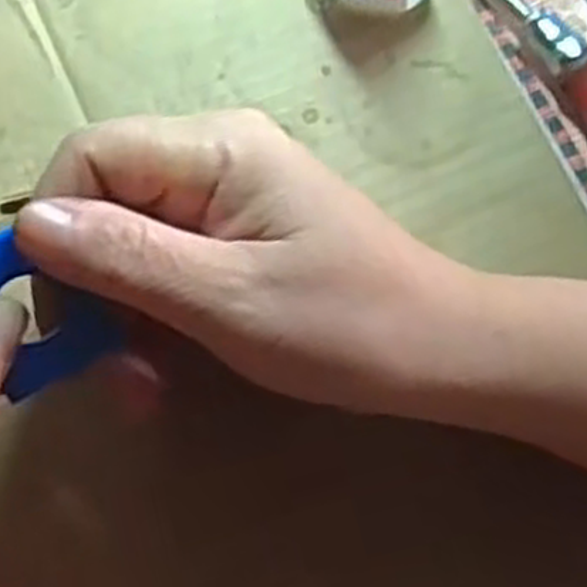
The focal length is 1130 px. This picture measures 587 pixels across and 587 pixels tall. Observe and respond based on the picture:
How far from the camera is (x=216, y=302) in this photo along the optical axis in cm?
25.5

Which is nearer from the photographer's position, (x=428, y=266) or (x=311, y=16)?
(x=428, y=266)

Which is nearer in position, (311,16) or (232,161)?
(232,161)

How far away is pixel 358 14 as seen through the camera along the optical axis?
1.182 ft

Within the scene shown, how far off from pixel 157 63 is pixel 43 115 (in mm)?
39

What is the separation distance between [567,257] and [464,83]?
0.208 feet

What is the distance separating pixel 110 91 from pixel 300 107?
0.195ft

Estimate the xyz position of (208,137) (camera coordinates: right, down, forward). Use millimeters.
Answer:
(-20, -37, 263)

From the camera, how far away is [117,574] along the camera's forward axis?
1.017ft

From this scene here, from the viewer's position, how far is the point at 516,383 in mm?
272

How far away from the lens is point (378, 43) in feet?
1.177

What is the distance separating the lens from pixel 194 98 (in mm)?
349

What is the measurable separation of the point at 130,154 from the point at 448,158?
121mm

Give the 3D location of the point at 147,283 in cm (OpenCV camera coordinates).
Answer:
(-3.3, -0.2, 25.4)

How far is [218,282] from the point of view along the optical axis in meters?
0.255

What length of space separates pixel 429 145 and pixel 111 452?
133mm

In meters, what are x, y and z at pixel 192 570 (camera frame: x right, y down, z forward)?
(-0.028, 0.076, 0.312)

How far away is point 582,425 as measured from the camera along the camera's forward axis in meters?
0.280

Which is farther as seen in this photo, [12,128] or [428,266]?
[12,128]

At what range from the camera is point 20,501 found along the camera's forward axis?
31.3cm

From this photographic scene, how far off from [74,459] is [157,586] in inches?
1.64
